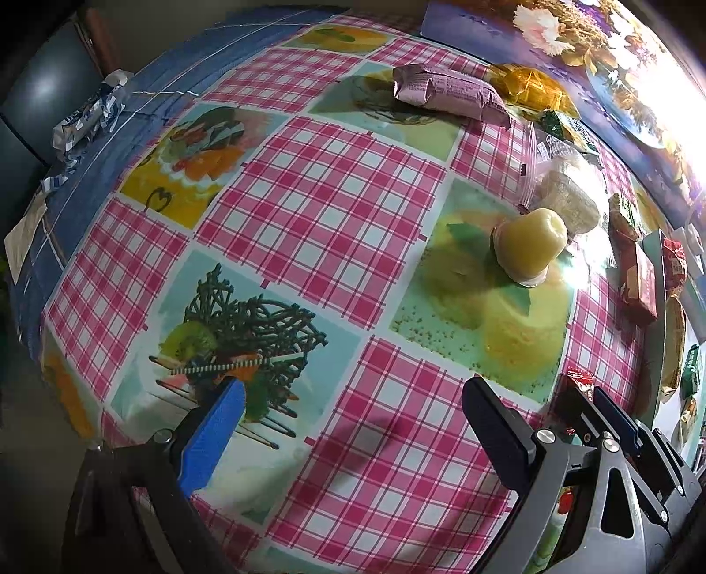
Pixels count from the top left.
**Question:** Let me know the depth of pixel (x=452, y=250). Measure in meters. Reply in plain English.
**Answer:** The depth of pixel (x=452, y=250) is 0.147 m.

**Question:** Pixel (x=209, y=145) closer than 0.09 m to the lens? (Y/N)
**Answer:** N

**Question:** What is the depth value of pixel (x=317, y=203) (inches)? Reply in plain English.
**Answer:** The depth of pixel (x=317, y=203) is 6.0 in.

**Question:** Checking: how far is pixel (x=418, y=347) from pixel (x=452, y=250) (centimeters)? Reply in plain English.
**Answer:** The actual distance between pixel (x=418, y=347) and pixel (x=452, y=250) is close to 6.0 cm.

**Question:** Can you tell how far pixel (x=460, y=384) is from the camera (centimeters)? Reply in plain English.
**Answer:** The range from the camera to pixel (x=460, y=384) is 12.9 cm.

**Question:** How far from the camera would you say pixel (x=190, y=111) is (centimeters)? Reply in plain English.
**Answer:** Relative to the camera, pixel (x=190, y=111) sits at a depth of 17.8 cm.

